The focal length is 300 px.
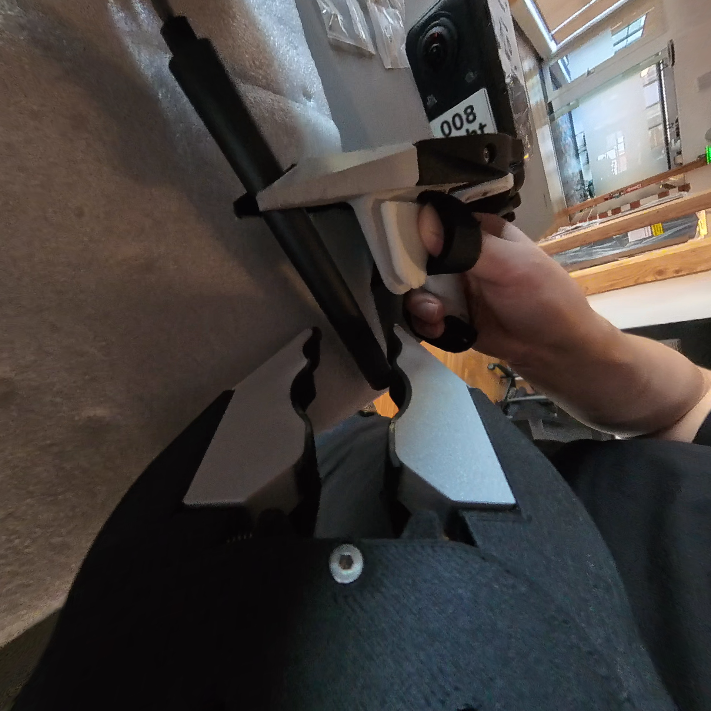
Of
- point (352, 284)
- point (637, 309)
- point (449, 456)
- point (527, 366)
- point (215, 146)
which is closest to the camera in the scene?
point (449, 456)

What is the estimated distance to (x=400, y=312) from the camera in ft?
0.729

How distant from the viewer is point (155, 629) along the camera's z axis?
43 millimetres

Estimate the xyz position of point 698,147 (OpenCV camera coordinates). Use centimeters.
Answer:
(552.2, -333.7, 479.6)

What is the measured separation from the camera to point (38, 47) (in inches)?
3.63

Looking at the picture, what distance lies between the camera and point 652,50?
476.3 centimetres

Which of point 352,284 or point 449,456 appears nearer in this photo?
point 449,456

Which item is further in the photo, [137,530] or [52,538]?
[52,538]

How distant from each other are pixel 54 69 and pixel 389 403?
5.980 ft

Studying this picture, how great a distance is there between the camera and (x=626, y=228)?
11.558 ft

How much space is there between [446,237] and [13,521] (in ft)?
0.561

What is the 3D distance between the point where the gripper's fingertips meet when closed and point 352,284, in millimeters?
31

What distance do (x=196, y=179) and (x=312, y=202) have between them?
5.4 cm

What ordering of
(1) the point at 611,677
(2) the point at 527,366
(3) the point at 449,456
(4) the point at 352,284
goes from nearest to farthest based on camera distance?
(1) the point at 611,677 → (3) the point at 449,456 → (4) the point at 352,284 → (2) the point at 527,366

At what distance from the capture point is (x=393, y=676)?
1.54 inches

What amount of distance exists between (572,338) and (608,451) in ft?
0.374

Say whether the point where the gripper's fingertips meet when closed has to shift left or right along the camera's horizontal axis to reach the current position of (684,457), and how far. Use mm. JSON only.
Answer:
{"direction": "right", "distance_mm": 222}

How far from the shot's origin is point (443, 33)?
163 millimetres

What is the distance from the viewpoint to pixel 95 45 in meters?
0.103

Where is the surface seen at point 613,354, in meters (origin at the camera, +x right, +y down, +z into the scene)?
(0.168, 0.000, 0.194)

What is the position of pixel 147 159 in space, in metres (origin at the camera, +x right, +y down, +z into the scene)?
(-0.077, -0.073, 0.110)

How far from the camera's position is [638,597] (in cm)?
15.2

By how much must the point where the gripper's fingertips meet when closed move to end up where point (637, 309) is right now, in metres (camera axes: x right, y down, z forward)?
(3.579, -0.570, 3.628)

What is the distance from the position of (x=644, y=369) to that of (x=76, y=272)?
0.311 metres

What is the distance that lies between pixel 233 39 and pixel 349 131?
82 mm

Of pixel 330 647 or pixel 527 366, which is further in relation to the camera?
pixel 527 366

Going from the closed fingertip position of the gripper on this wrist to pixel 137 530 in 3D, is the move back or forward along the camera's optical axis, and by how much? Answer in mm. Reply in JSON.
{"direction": "back", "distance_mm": 94}
